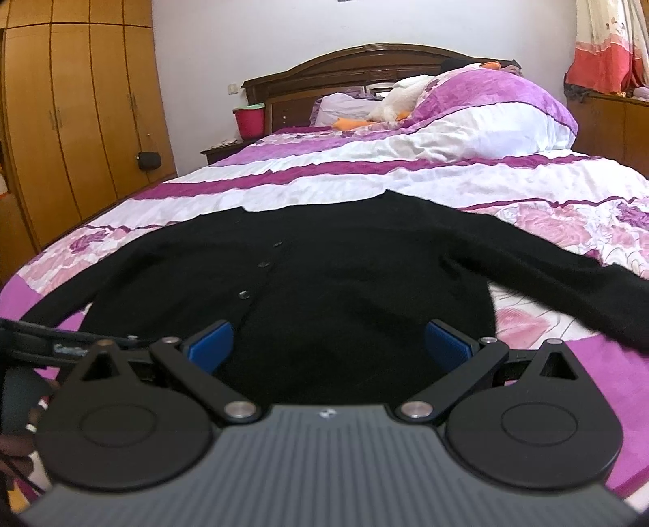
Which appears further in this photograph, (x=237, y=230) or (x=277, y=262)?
(x=237, y=230)

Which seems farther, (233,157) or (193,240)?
(233,157)

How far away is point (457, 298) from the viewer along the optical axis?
23.5cm

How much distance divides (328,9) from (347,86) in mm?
681

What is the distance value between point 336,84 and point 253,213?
1.893 m

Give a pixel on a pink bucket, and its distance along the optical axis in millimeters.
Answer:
[249, 120], 2073 millimeters

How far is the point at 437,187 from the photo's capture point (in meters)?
0.500

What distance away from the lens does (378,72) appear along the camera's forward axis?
6.265ft

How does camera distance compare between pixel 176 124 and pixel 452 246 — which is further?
pixel 176 124

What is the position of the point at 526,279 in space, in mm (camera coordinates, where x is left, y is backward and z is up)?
(-175, -227, -25)

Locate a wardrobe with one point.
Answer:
[73, 122]

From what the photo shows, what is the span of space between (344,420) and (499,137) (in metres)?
0.895

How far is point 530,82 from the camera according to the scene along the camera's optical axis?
31.66 inches

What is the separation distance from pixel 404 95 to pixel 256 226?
137.8cm

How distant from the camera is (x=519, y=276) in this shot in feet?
0.764

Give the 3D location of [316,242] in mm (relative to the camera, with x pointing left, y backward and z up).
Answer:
(15, -366, 11)

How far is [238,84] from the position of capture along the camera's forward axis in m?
2.163

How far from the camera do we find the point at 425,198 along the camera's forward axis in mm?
475

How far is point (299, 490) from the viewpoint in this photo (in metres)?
0.036

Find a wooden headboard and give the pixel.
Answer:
(344, 77)
